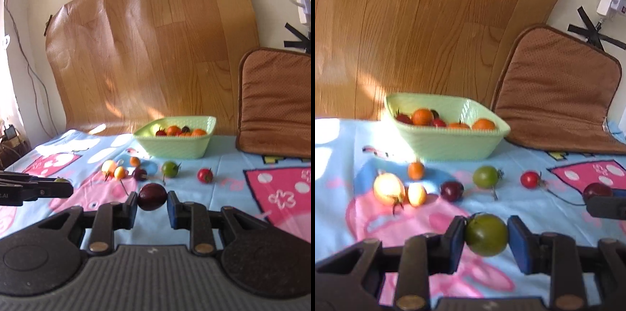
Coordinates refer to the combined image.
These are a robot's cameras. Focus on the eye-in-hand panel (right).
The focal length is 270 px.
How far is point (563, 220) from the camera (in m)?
0.311
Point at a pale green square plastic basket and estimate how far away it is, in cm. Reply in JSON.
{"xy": [447, 143], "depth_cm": 35.1}
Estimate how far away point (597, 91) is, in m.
0.671
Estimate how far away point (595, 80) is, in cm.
64.6
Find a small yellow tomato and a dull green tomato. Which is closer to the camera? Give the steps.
Small yellow tomato: at (417, 194), depth ≈ 26.7 cm
Dull green tomato: at (486, 235), depth ≈ 14.7 cm
Comparison: 14.7 < 26.7
Closer to the camera: dull green tomato
